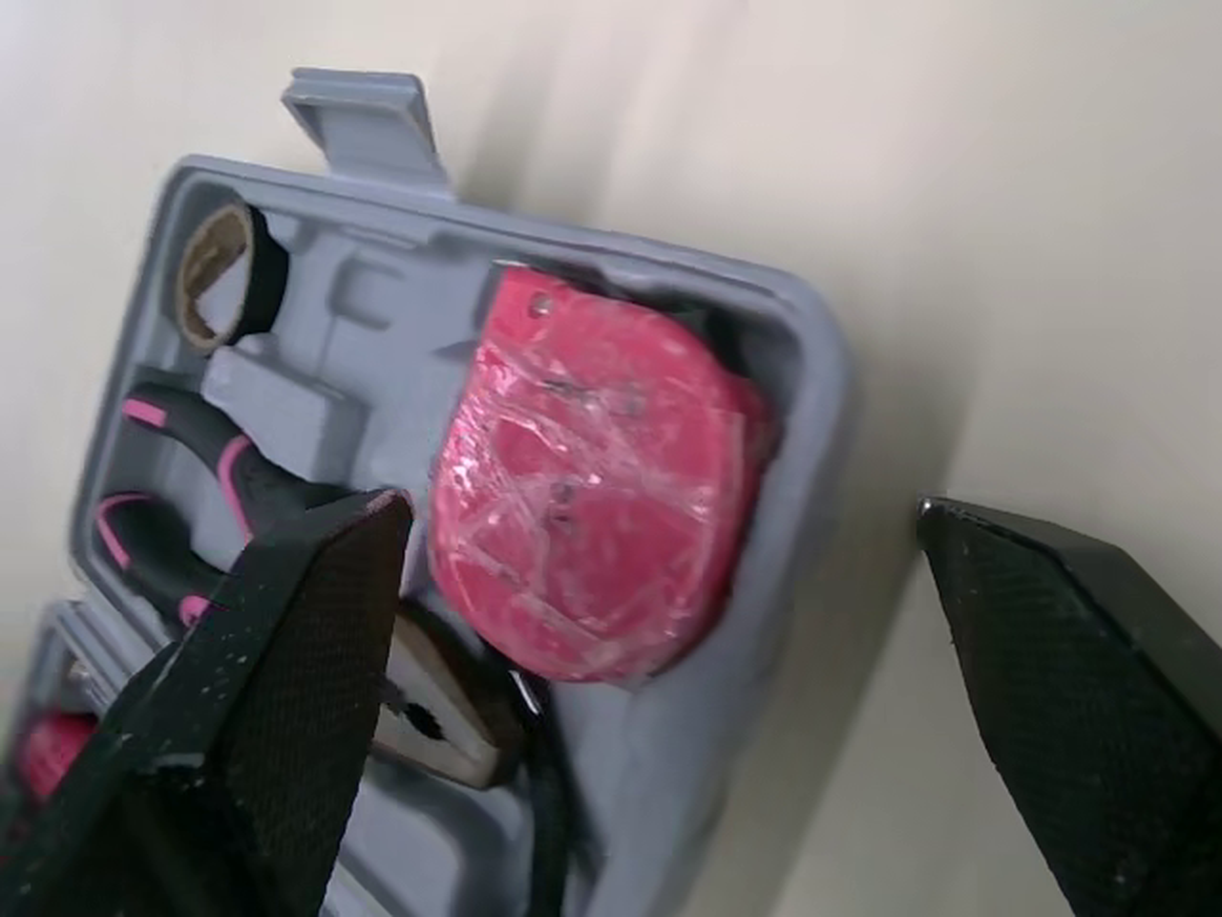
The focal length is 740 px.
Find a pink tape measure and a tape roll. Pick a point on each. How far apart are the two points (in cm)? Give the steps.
Pink tape measure: pixel (592, 497), depth ≈ 11.0 cm
Tape roll: pixel (228, 268), depth ≈ 19.4 cm
Offset in the image plane ≈ 11.4 cm
Depth offset = 19.4 − 11.0 = 8.4 cm
Straight-line distance = √(offset in the image plane² + depth offset²) = √(11.4² + 8.4²) = 14.2 cm
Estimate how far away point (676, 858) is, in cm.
10.6
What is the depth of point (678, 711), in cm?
10.7
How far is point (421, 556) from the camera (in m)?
0.143
